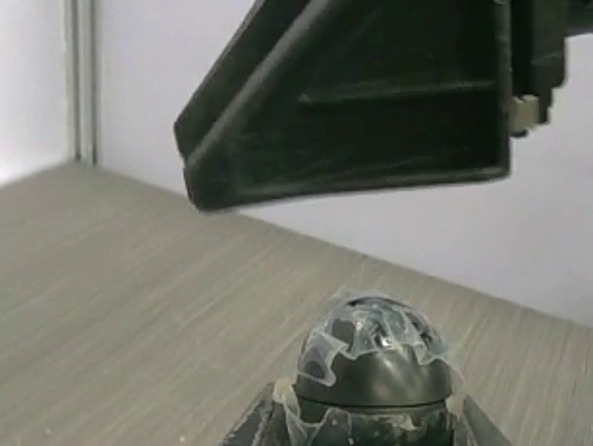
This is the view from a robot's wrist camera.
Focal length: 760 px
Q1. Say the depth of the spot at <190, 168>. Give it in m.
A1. 0.190

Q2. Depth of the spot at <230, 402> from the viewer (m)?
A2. 0.582

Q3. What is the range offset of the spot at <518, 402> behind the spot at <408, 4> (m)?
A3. 0.437

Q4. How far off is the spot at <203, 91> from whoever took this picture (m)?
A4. 0.235

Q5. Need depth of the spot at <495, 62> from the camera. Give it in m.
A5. 0.184

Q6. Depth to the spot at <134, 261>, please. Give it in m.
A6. 0.790

